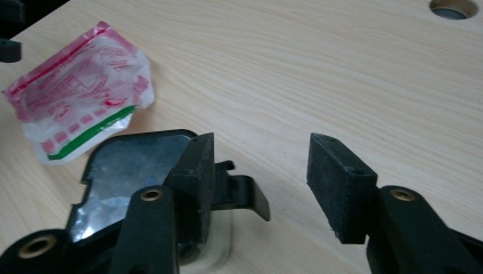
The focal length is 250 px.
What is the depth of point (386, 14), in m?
0.31
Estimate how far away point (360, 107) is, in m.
0.24
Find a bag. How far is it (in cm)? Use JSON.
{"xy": [79, 90], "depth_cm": 28.0}
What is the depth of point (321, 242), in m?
0.19
